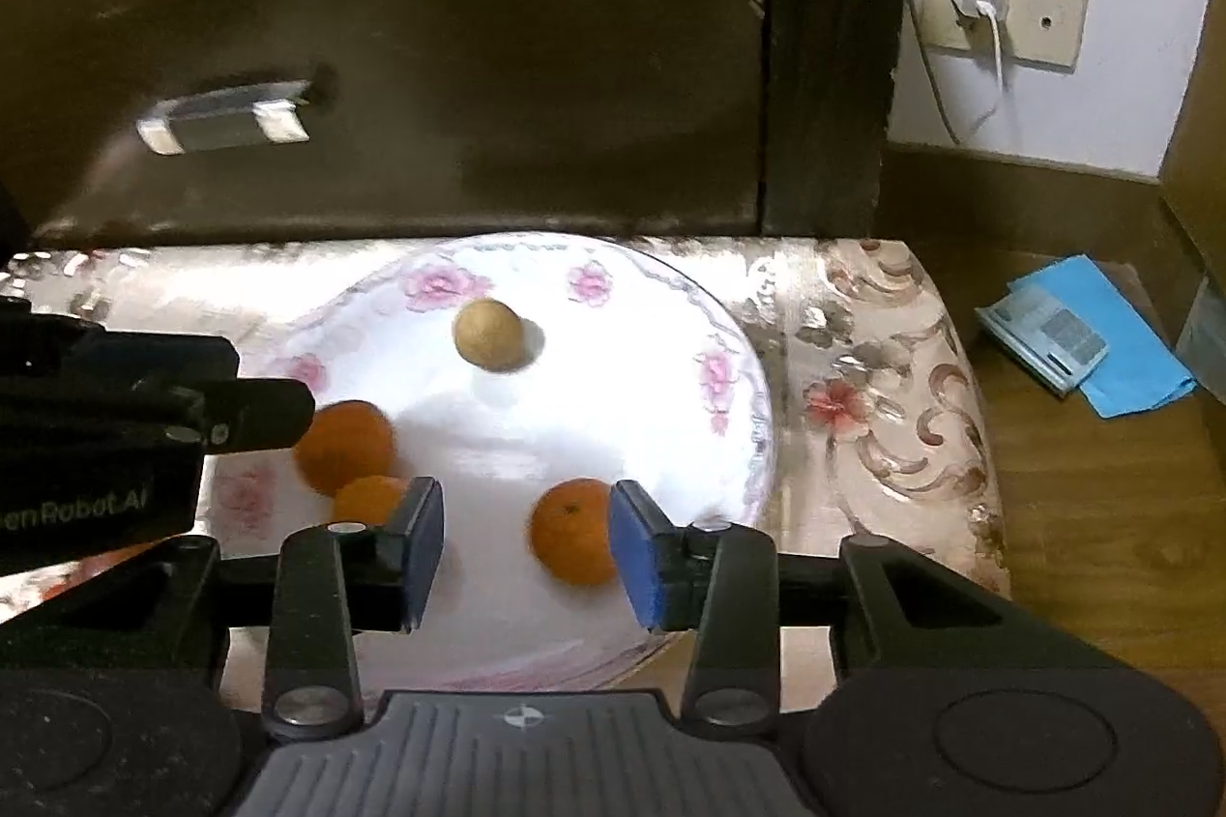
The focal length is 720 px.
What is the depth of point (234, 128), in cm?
28.3
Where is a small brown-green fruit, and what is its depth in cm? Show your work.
Position in the image: (488, 334)
Edge pixels: (486, 299), (493, 372)
Size in the image = √((493 - 486)² + (372 - 299)²) = 73 px
Physical size ≈ 2.6 cm
Distance from the camera = focal length · physical size / size in the image = 720 · 2.6 / 73 = 25.6 cm
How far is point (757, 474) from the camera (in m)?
0.186
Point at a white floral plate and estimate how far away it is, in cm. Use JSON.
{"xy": [728, 375], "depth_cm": 21.7}
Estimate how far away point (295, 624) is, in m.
0.069
